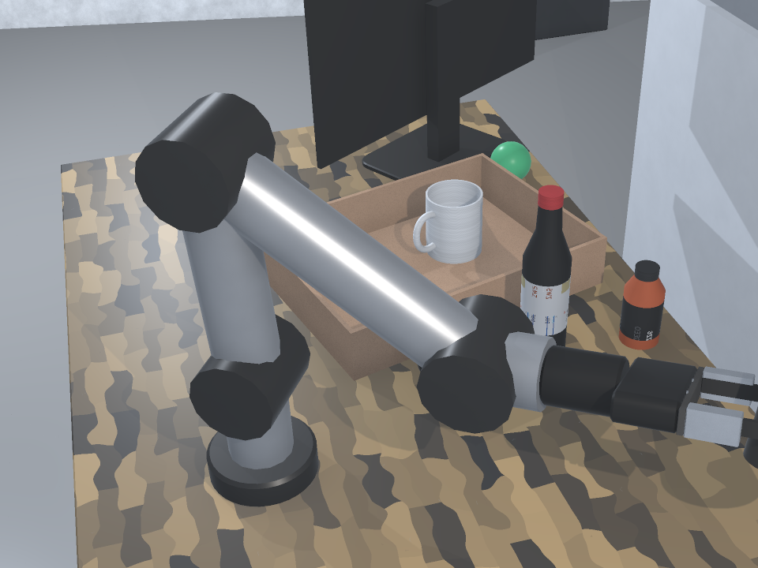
If you measured from the camera, how much farther would the bottle at x=642, y=307 be than point x=633, y=511? Give it in feet. Leave out the unit. 0.6
How far would I have to move to get from the bottle at x=642, y=307 to the monitor at x=408, y=75 in a straight line? Give it in feet. Leave out the unit. 1.9
Give an estimate of the distance between the mug at x=452, y=224 and the ball at x=512, y=158. Give it in feet. Leave out the unit. 0.8
